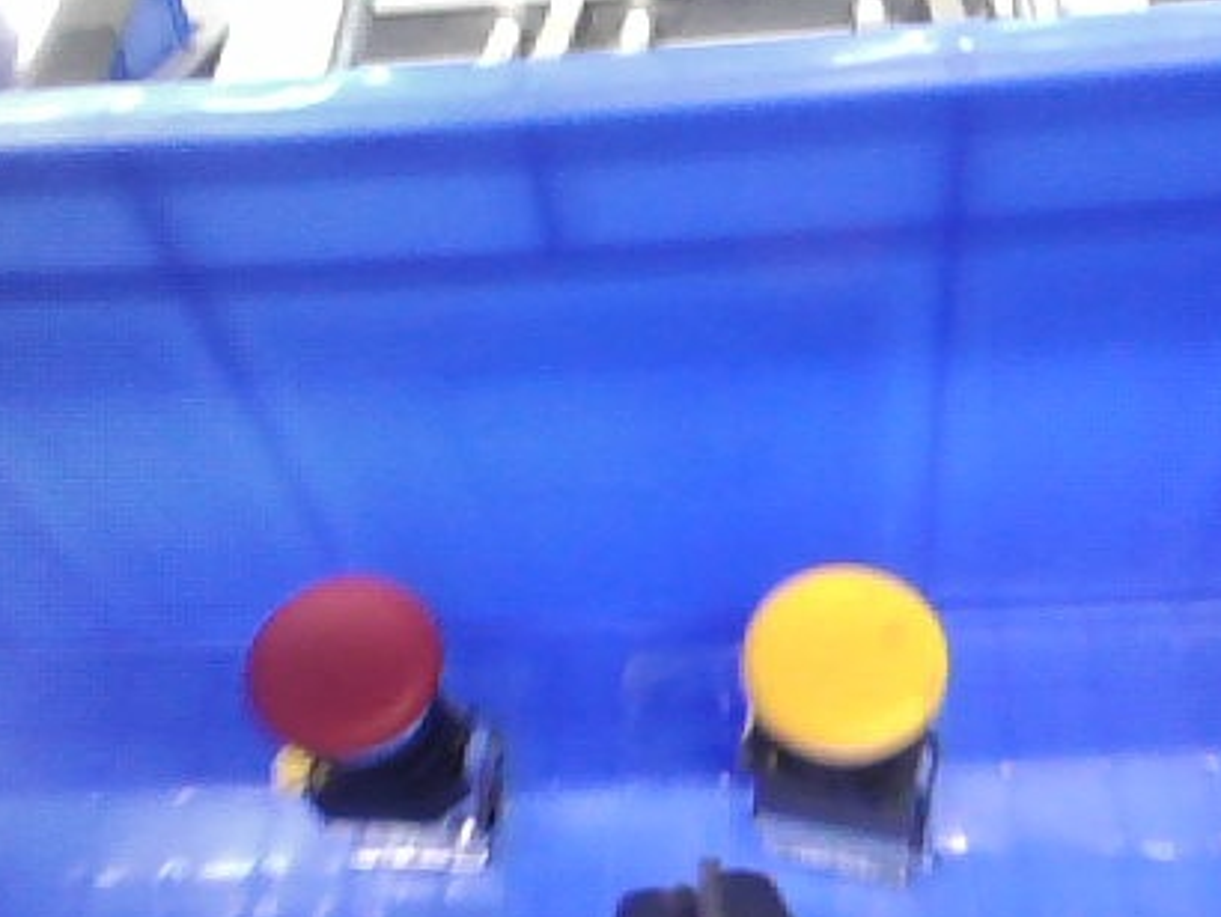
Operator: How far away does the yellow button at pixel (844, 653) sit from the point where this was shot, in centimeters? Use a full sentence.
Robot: The yellow button at pixel (844, 653) has a depth from the camera of 26cm.
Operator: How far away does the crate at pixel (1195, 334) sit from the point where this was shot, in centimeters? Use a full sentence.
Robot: The crate at pixel (1195, 334) has a depth from the camera of 27cm.
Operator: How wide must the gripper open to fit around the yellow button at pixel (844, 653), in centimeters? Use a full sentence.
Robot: A grasp on the yellow button at pixel (844, 653) requires a jaw opening of about 4cm.
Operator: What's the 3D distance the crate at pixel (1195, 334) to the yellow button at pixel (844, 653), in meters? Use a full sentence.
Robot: The crate at pixel (1195, 334) and the yellow button at pixel (844, 653) sit about 0.09m from each other.
